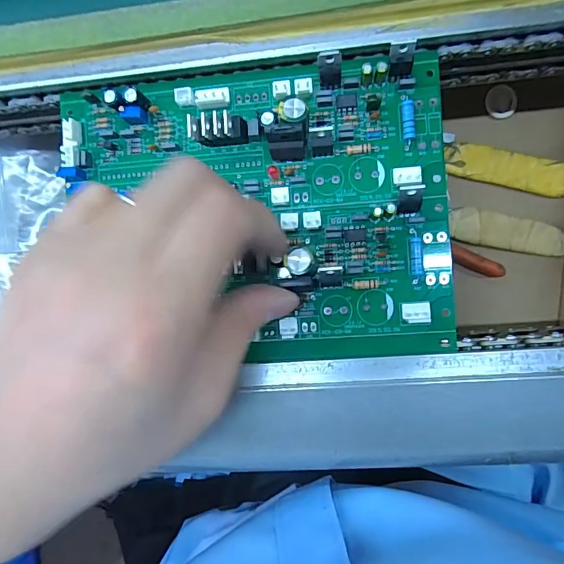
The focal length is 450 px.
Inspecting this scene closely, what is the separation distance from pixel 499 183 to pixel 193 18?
0.206 meters

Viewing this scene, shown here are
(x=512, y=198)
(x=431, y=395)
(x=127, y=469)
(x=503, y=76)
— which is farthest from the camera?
(x=512, y=198)

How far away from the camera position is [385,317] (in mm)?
202

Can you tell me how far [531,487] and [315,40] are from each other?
30.9 cm

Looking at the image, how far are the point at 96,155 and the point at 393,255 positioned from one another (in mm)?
149

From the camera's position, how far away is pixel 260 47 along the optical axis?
0.202 meters

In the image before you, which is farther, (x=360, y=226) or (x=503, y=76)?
(x=503, y=76)

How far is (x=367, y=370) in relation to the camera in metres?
0.196

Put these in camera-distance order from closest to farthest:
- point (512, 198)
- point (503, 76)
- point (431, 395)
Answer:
point (431, 395)
point (503, 76)
point (512, 198)

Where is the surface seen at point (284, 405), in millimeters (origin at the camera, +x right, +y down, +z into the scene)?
(1, 54, 195)

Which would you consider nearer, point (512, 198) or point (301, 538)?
point (301, 538)

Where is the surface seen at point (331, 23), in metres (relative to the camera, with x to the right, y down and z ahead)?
(0.022, -0.111, 0.193)

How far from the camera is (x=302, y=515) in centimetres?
19.9

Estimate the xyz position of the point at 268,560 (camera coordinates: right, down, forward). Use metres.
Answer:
(-0.006, 0.117, 0.188)

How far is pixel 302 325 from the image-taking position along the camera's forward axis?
20.6cm

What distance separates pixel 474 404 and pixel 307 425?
0.070 meters

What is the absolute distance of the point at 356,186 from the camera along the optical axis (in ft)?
0.668

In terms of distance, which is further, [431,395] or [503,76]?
[503,76]

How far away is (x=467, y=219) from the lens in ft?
0.939

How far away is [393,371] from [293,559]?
3.45 inches

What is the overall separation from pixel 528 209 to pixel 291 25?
193 millimetres

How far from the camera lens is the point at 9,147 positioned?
287 millimetres

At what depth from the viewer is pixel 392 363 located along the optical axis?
7.67 inches
